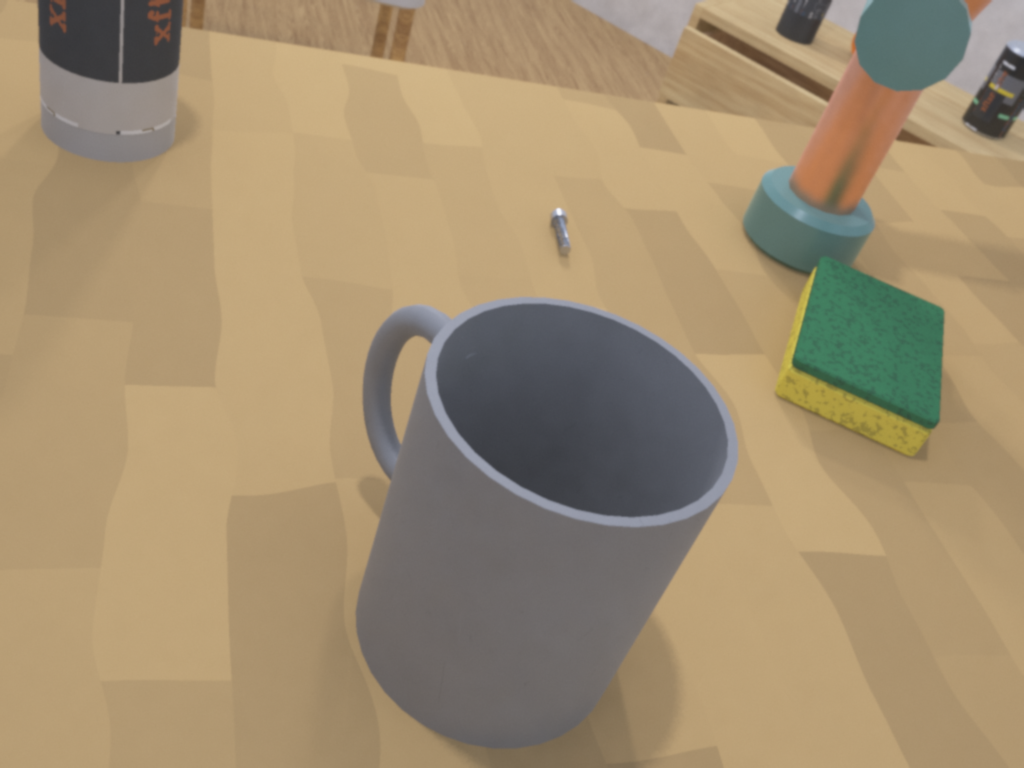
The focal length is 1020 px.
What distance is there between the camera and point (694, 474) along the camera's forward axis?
0.988 ft

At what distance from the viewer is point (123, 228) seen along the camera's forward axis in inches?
17.71

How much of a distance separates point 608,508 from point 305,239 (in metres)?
0.218

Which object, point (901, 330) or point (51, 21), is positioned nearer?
point (51, 21)

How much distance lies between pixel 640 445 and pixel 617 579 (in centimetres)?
7.3

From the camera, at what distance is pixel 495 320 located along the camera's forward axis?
30.2cm

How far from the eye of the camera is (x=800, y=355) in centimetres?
47.6

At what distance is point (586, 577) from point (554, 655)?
35 mm

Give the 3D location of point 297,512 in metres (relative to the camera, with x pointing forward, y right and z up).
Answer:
(0.359, -0.076, -0.045)

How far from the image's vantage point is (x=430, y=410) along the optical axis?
0.260 meters

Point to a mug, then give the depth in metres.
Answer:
[504, 563], 0.259 metres

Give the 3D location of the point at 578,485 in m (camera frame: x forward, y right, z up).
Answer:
(0.351, 0.023, -0.035)

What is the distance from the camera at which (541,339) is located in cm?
31.6

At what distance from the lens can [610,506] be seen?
34.4 centimetres

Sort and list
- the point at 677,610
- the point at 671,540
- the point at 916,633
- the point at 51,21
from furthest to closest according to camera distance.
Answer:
the point at 51,21 > the point at 916,633 > the point at 677,610 > the point at 671,540

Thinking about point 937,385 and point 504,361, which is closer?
point 504,361

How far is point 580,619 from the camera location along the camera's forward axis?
0.271 m

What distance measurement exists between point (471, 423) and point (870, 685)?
178 millimetres
